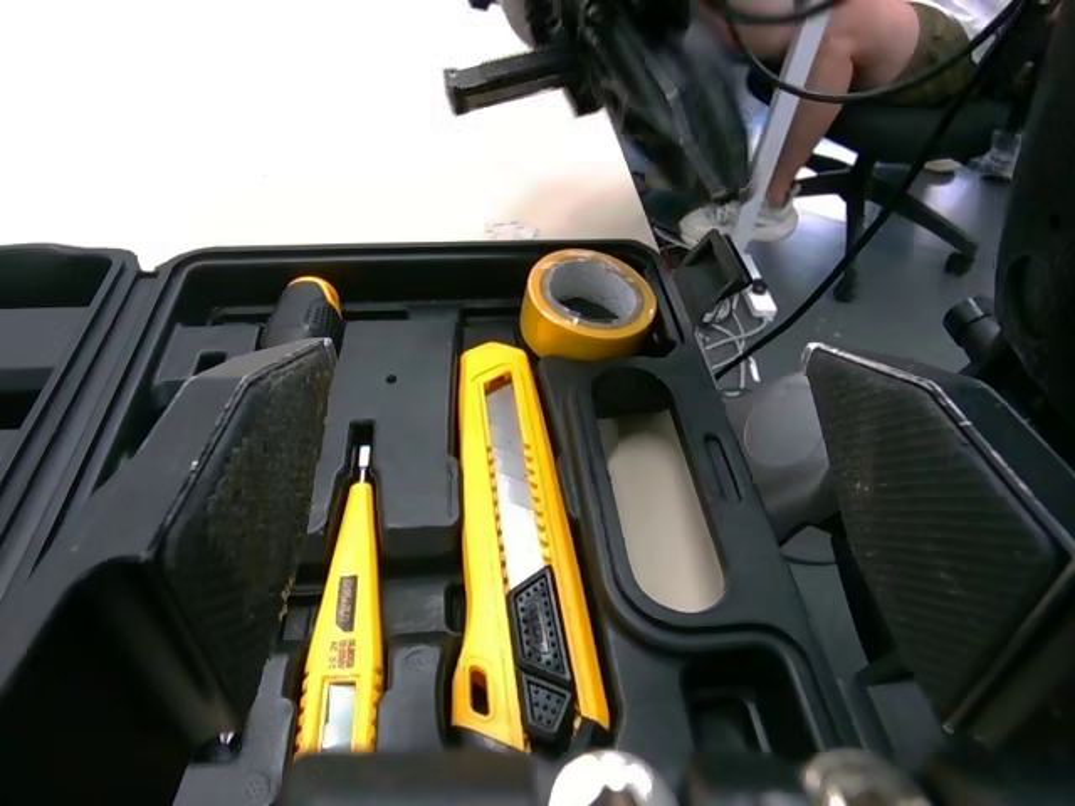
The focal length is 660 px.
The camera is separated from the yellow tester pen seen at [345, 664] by 15.8 centimeters.
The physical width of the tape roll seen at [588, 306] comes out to 4.5 centimeters.
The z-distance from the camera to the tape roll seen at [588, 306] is 24.6 centimeters.
